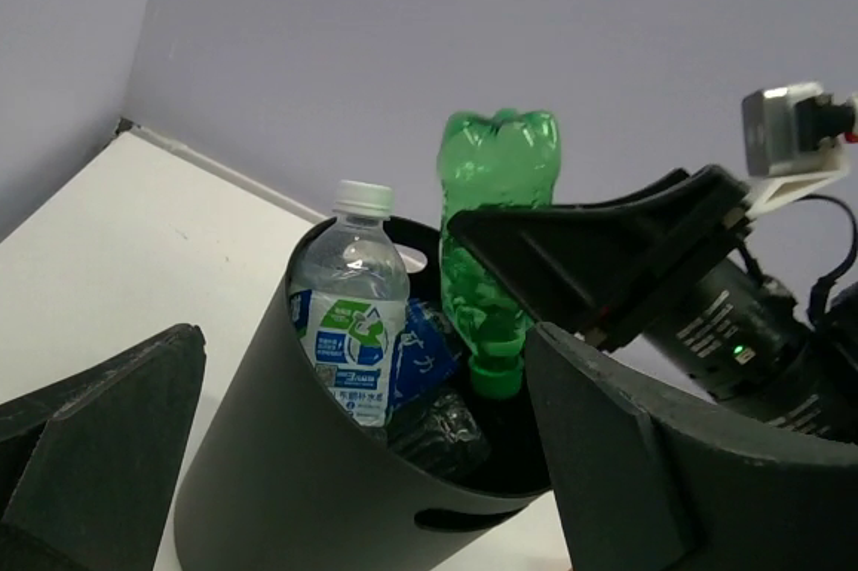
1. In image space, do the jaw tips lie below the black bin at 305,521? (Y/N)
N
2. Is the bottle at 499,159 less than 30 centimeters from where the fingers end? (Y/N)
Y
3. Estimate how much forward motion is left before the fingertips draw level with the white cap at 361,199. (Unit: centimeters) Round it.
14
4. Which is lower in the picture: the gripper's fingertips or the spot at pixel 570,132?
the gripper's fingertips
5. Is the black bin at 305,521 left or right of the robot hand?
left
